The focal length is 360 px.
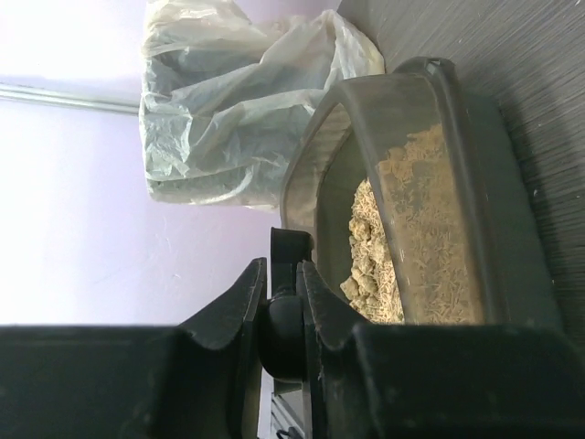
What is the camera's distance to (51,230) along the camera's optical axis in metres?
0.856

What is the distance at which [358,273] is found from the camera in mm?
399

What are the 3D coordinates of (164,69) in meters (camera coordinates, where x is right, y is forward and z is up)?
(-0.140, 0.403, 0.175)

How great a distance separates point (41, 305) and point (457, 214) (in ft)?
3.058

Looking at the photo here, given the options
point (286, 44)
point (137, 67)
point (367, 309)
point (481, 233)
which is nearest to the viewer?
point (481, 233)

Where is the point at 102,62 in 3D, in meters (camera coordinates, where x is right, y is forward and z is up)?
(-0.414, 0.796, 0.361)

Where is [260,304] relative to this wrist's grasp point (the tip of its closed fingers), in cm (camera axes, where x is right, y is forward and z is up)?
(-0.6, -4.8, -0.5)

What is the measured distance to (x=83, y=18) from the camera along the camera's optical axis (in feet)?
2.204

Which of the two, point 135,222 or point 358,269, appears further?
point 135,222

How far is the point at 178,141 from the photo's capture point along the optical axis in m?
0.409

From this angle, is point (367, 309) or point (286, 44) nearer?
point (367, 309)

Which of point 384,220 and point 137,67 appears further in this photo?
point 137,67

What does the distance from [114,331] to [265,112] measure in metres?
0.406

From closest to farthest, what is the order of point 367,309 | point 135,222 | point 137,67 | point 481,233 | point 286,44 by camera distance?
point 481,233
point 367,309
point 286,44
point 137,67
point 135,222

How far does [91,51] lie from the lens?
76.0cm

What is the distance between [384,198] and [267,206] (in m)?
0.354

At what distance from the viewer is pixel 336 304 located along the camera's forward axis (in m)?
0.095

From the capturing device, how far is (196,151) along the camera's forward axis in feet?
1.351

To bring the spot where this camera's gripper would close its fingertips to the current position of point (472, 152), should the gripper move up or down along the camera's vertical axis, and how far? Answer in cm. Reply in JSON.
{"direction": "up", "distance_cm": 5.6}

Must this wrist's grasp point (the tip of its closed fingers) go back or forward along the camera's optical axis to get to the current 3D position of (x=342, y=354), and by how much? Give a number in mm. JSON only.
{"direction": "back", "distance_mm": 105}

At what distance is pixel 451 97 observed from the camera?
20.3 cm

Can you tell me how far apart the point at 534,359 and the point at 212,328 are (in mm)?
60

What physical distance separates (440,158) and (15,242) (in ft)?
3.171

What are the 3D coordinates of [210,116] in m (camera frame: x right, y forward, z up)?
(-0.087, 0.405, 0.121)

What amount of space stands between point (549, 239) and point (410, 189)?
0.288 ft

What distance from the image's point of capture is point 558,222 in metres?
0.200

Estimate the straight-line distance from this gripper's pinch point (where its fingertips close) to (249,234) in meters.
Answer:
0.819
